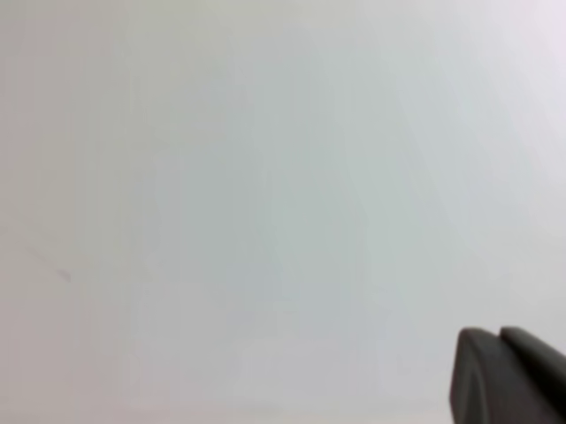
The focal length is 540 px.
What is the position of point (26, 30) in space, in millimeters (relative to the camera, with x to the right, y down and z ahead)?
(-209, -167, 458)

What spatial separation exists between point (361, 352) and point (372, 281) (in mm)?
84

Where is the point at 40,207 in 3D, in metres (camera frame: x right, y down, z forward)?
(-0.215, -0.019, 0.500)

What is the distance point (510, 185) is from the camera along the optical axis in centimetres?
51.9

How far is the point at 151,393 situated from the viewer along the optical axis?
57.4 centimetres

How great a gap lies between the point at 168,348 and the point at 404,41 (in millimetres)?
375

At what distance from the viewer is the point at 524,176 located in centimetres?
51.8

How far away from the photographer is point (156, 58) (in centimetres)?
46.9

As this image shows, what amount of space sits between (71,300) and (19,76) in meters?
0.213

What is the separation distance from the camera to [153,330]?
54.6 centimetres

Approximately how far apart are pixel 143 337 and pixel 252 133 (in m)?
0.239

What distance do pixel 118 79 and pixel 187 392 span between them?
325 mm

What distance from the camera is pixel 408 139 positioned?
502 millimetres

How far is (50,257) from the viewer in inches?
20.22

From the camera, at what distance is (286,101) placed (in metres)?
0.486

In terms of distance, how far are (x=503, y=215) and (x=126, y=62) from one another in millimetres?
379

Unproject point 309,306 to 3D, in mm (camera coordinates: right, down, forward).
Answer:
(36, 80, 543)

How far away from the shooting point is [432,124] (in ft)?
1.639
